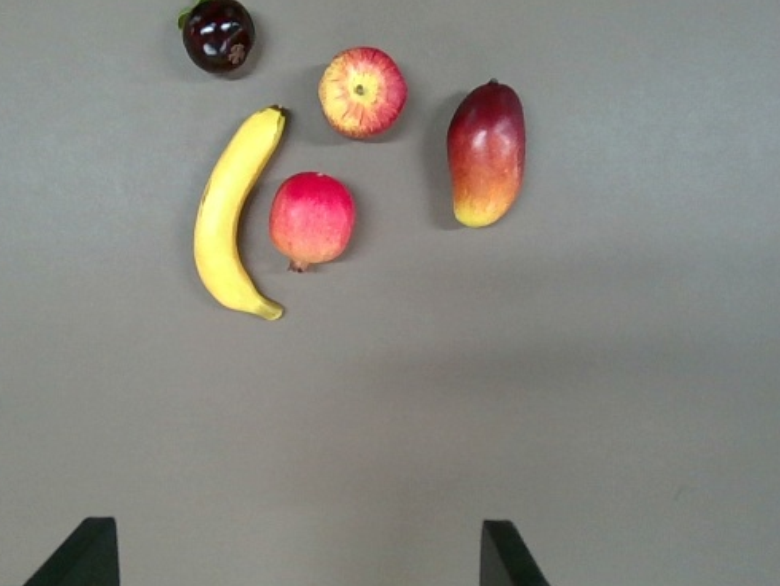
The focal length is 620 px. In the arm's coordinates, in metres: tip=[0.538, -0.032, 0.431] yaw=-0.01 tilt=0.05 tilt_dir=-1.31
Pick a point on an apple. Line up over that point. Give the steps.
Apple: pixel (362, 88)
Going straight down, the gripper lands at: (321, 321)
Error right in the image ≈ 0.038 m
Error up in the image ≈ 0.201 m
Image right, in the arm's axes = (cos(yaw), sin(yaw)) = (cos(-0.01), sin(-0.01)) = (1.000, -0.010)
Image up, in the arm's axes = (-sin(yaw), cos(yaw)) = (0.010, 1.000)
Move = error right × image right + error up × image up = 0.038 × (1.000, -0.010) + 0.201 × (0.010, 1.000) = (0.040, 0.201) m
Goal = tip + move = (0.538, -0.032) + (0.040, 0.201) = (0.578, 0.169) m
Distance to move = √(0.040² + 0.201²) = 0.205 m
Already lined up (within 0.02 m)? 0.205 ≥ 0.02, so no
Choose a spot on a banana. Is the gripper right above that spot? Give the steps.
Banana: pixel (253, 144)
Going straight down, the gripper lands at: (321, 321)
Error right in the image ≈ -0.055 m
Error up in the image ≈ 0.162 m
Image right, in the arm's axes = (cos(yaw), sin(yaw)) = (cos(-0.01), sin(-0.01)) = (1.000, -0.010)
Image up, in the arm's axes = (-sin(yaw), cos(yaw)) = (0.010, 1.000)
Move = error right × image right + error up × image up = -0.055 × (1.000, -0.010) + 0.162 × (0.010, 1.000) = (-0.053, 0.163) m
Goal = tip + move = (0.538, -0.032) + (-0.053, 0.163) = (0.485, 0.131) m
Distance to move = √((-0.053)² + 0.163²) = 0.171 m
Lined up (within 0.02 m)? 0.171 ≥ 0.02, so no
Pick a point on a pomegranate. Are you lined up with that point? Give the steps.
Pomegranate: pixel (312, 204)
Going straight down, the gripper lands at: (321, 321)
Error right in the image ≈ -0.004 m
Error up in the image ≈ 0.108 m
Image right, in the arm's axes = (cos(yaw), sin(yaw)) = (cos(-0.01), sin(-0.01)) = (1.000, -0.010)
Image up, in the arm's axes = (-sin(yaw), cos(yaw)) = (0.010, 1.000)
Move = error right × image right + error up × image up = -0.004 × (1.000, -0.010) + 0.108 × (0.010, 1.000) = (-0.003, 0.108) m
Goal = tip + move = (0.538, -0.032) + (-0.003, 0.108) = (0.535, 0.076) m
Distance to move = √((-0.003)² + 0.108²) = 0.108 m
Lined up (within 0.02 m)? 0.108 ≥ 0.02, so no
